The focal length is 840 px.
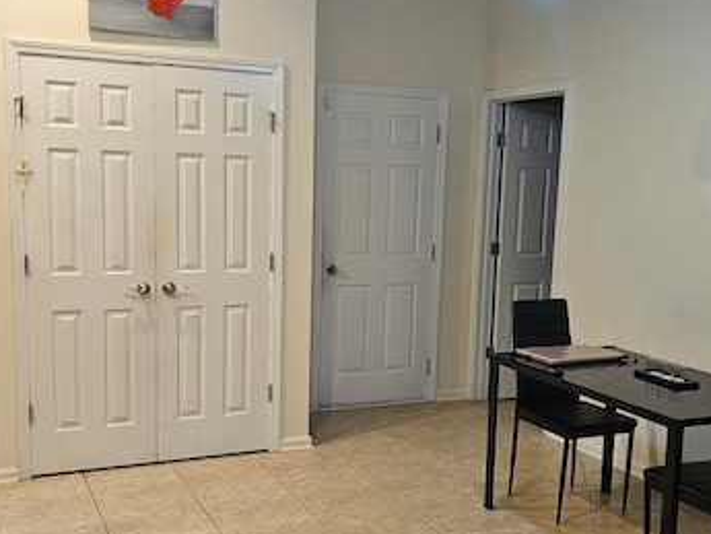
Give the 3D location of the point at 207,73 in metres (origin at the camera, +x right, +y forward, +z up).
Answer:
(-0.76, 4.37, 0.99)

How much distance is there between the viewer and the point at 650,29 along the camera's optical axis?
434 centimetres

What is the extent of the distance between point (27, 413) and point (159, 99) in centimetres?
169

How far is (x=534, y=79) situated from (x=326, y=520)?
3040 millimetres

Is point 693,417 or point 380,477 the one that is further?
point 380,477

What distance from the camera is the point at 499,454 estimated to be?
187 inches

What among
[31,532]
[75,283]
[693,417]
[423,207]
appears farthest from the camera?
[423,207]

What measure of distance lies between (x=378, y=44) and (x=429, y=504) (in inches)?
118

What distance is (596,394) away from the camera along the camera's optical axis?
3161 millimetres

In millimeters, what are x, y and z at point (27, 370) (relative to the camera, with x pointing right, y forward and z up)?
(-1615, 4136, -512)

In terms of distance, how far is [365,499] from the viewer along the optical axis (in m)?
3.99

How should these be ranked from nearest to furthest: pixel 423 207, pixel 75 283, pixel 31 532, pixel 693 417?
pixel 693 417 → pixel 31 532 → pixel 75 283 → pixel 423 207

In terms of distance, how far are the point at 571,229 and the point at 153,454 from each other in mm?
2682

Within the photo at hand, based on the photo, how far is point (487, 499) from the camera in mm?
3898

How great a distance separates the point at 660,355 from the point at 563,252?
96 cm

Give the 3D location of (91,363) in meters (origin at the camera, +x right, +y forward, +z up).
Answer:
(-1.34, 4.26, -0.50)

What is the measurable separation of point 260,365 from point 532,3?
2794 mm

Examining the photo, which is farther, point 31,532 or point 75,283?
point 75,283

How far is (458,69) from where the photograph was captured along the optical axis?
18.7 ft

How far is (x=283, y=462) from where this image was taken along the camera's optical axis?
4514 mm

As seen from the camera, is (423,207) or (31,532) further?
(423,207)

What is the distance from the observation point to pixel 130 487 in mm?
4091

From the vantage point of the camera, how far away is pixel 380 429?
5.18 m
